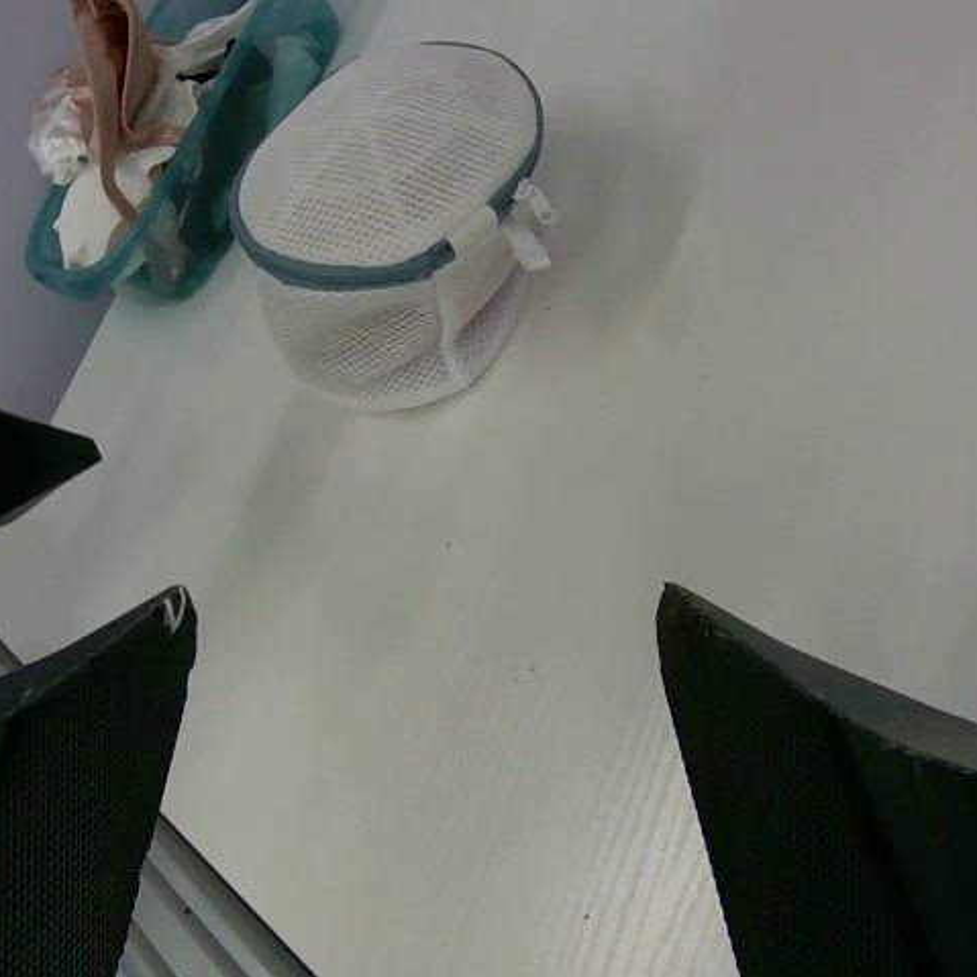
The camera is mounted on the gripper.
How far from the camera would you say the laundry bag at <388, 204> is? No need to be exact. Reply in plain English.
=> It's 340 mm away.
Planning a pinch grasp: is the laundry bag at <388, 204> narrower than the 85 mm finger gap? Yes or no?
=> no
